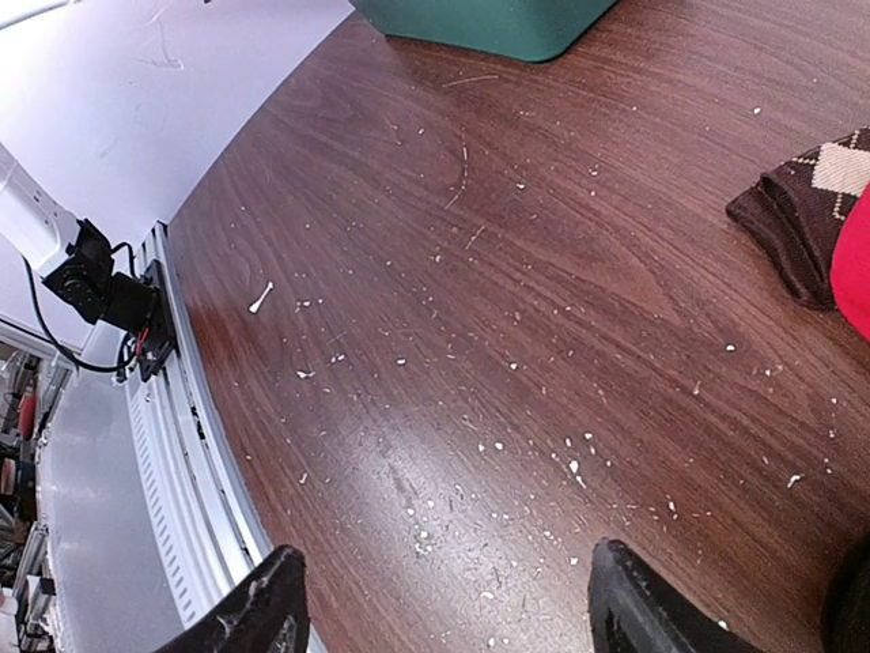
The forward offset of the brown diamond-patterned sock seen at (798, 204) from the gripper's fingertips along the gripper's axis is 113 millimetres.
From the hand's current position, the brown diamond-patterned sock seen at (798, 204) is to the right.
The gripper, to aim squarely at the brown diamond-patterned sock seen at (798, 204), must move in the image up.
